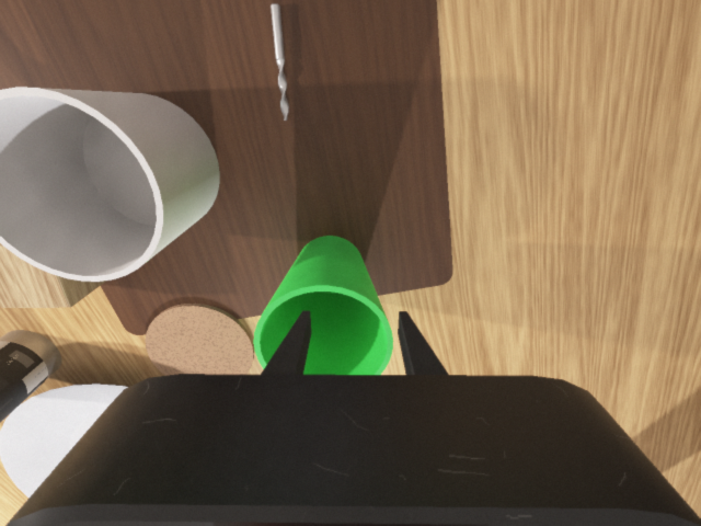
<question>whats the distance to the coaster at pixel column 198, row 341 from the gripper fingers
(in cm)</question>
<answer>18.3 centimeters</answer>
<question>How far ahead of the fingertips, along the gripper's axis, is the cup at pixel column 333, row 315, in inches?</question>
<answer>3.0 inches</answer>
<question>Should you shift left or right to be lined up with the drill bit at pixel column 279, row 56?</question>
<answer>Left</answer>
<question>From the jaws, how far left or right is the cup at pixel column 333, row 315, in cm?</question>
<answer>Left 1.5 centimeters</answer>
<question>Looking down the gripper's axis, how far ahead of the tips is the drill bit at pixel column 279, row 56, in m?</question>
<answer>0.094 meters</answer>
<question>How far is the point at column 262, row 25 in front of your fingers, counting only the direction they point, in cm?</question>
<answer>9.8 centimeters</answer>
